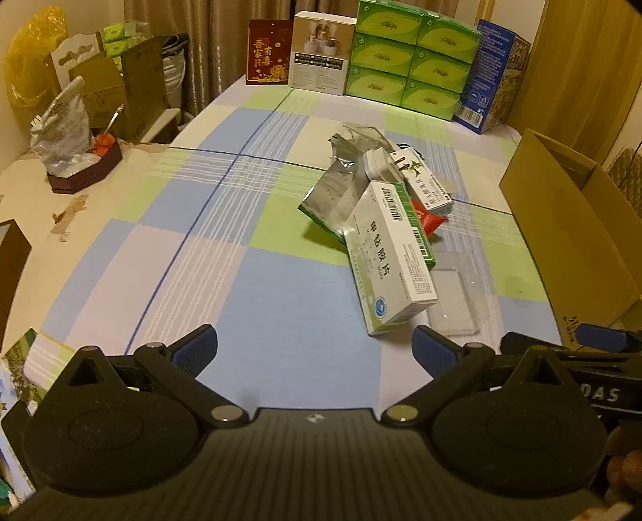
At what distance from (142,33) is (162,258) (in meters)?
1.375

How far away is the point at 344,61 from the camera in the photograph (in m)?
0.559

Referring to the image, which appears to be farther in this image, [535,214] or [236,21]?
[236,21]

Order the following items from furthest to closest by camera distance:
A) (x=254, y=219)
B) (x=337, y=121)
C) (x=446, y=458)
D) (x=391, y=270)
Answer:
(x=337, y=121)
(x=254, y=219)
(x=391, y=270)
(x=446, y=458)

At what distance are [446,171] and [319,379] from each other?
0.407 meters

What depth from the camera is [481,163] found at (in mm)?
513

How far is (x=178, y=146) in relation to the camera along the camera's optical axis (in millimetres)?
434

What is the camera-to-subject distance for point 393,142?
18.52 inches

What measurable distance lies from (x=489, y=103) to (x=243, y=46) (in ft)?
4.402

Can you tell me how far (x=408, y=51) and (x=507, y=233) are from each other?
431 mm

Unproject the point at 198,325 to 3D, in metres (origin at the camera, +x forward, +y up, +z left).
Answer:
(0.249, -0.064, 0.105)

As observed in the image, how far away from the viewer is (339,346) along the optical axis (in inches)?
9.95

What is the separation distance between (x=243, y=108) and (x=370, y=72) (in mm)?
292

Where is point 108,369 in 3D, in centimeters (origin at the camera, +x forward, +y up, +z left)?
(6.6, -3.3, 5.9)

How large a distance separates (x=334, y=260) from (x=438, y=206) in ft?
0.521

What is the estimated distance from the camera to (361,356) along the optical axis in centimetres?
24.9

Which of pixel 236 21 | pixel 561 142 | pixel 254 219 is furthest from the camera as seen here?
pixel 236 21

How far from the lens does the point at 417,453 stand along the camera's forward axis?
4.7 centimetres

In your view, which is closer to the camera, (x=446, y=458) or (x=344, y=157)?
(x=446, y=458)

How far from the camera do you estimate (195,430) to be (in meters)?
0.052

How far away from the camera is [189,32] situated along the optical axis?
1177 mm

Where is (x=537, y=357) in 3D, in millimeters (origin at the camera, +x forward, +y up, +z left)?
(70, -32, -69)
